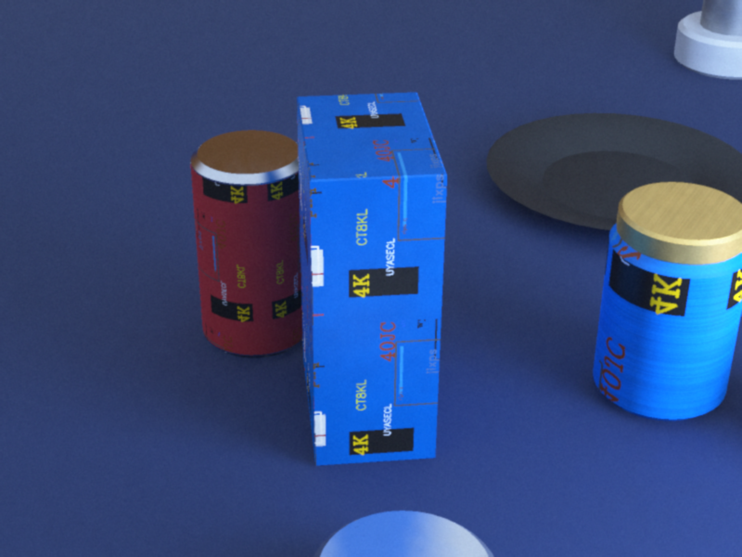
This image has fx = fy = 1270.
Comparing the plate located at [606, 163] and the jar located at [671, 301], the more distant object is the plate.
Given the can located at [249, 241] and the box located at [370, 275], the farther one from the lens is the can.
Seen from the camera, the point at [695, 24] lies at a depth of 46 in.
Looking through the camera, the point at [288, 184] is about 28 in away.
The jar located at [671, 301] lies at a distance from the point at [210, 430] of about 10 in.
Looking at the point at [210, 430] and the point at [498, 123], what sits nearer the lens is the point at [210, 430].
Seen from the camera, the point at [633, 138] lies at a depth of 40 in.
